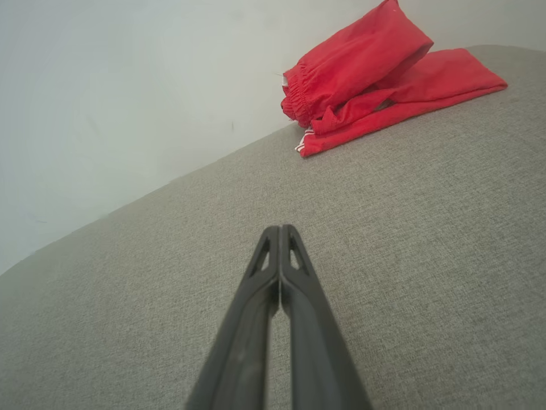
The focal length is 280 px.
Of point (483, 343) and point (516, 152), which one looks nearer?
point (483, 343)

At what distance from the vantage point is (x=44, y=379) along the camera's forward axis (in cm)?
20.3

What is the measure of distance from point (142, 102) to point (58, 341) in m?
0.37

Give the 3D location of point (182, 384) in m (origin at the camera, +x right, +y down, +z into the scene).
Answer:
(-0.051, 0.102, 0.161)

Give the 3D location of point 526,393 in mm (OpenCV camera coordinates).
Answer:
(101, 75, 101)

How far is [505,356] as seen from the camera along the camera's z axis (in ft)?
0.36

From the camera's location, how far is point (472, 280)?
5.36 inches

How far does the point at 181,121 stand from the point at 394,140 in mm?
370

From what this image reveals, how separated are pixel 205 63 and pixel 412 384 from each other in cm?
47.4

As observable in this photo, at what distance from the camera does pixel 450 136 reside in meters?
0.22

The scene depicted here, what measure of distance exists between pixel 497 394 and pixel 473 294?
44 millimetres

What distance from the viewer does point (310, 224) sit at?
0.677 feet

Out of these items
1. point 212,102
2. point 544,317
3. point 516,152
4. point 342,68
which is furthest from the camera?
point 212,102

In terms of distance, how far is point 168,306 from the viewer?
203 millimetres

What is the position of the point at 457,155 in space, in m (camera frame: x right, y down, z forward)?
(0.138, -0.037, 0.201)

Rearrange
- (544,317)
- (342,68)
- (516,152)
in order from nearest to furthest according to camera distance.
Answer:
(544,317), (516,152), (342,68)

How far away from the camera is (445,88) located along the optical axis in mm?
249

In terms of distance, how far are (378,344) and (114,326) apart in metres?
0.19

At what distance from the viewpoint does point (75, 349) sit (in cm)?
21.1

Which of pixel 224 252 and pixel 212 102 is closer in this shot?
pixel 224 252

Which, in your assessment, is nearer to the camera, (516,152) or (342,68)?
(516,152)

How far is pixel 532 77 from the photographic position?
0.24 m

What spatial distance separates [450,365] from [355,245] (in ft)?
0.26
